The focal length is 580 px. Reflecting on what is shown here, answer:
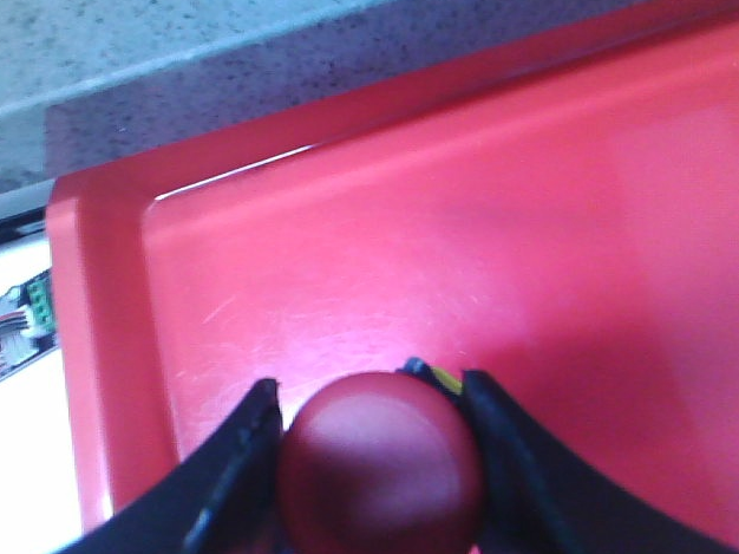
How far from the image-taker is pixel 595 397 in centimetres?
21.0

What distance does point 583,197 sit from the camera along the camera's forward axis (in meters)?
0.227

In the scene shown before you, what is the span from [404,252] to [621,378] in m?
0.092

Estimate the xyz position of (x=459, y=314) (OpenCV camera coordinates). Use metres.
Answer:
(0.035, 0.015, 0.225)

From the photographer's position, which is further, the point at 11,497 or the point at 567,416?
the point at 11,497

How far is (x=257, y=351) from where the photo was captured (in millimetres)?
234

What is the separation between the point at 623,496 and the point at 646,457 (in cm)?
15.0

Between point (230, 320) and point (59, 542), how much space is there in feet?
0.362

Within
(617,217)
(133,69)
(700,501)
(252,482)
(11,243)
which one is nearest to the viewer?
(252,482)

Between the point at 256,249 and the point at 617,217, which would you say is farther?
the point at 256,249

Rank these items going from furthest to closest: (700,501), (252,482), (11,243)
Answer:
(11,243), (700,501), (252,482)

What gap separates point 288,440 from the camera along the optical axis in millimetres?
96

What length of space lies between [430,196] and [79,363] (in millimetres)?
148

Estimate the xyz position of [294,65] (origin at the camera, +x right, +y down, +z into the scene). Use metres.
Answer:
(-0.023, -0.065, 0.178)

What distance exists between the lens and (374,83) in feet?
0.669

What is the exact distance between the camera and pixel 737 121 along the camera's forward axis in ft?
0.738

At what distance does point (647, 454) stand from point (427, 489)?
147 mm

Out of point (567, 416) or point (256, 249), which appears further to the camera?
point (256, 249)

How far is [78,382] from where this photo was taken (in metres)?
0.213

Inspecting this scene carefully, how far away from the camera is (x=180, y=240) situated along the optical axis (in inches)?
9.87

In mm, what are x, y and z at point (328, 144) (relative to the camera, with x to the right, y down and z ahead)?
(-17, -56, 244)

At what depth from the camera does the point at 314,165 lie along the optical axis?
0.246m

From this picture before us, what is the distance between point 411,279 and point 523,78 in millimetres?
94
